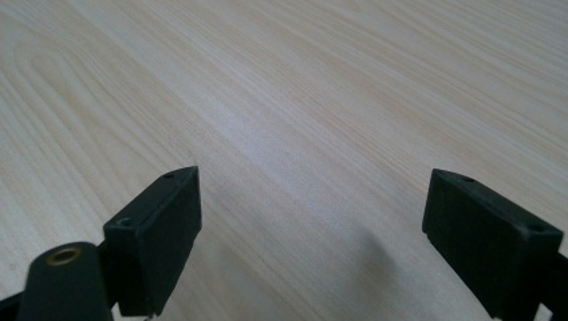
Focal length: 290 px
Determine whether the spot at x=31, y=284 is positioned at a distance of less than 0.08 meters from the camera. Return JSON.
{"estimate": true}
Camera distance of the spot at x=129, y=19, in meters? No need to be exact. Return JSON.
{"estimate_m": 0.17}
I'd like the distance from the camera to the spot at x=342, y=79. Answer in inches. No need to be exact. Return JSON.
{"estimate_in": 6}
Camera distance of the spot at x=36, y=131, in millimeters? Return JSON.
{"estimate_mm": 133}
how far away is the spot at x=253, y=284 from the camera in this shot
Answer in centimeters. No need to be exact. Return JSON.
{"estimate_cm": 11}
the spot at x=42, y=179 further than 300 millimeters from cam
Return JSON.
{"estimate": false}
